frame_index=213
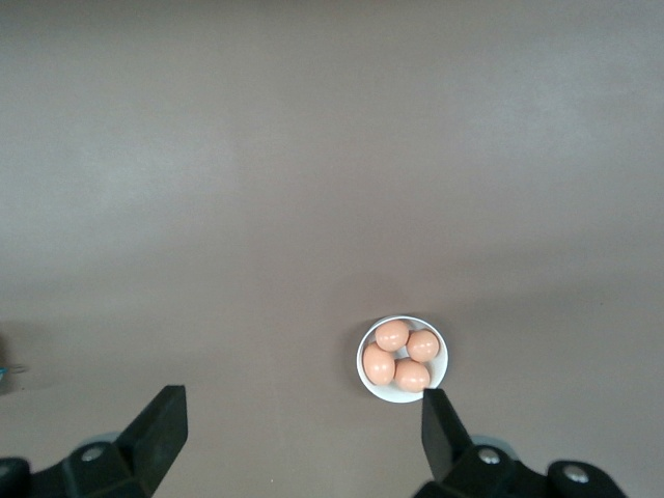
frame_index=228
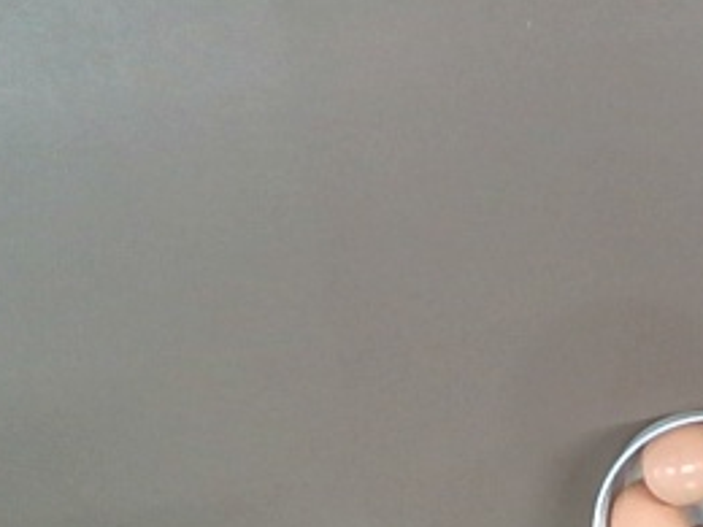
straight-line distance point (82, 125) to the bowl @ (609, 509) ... 337 mm
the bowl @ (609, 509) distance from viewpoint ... 531 mm
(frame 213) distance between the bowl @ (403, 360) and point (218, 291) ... 268 mm
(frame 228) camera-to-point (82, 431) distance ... 597 mm
